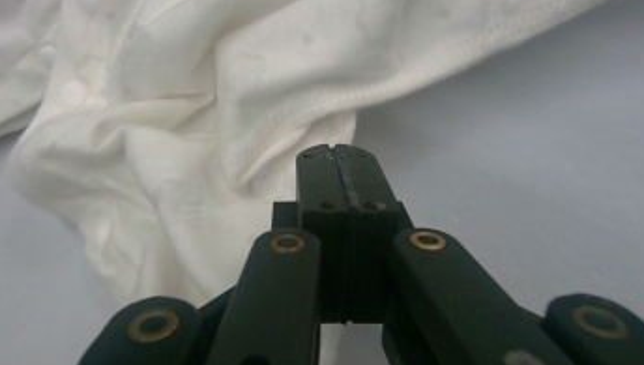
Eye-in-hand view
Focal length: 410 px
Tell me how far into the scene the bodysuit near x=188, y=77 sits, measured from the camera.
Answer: 14.9 cm
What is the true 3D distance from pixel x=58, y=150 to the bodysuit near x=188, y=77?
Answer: 5.3 cm
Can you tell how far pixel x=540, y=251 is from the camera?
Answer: 11.5 cm
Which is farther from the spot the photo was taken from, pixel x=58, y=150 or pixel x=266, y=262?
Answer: Pixel x=58, y=150
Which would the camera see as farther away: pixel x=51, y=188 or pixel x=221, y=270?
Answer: Pixel x=51, y=188
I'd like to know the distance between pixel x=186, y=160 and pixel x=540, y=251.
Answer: 10.9 cm
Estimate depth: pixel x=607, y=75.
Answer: 12.1 cm
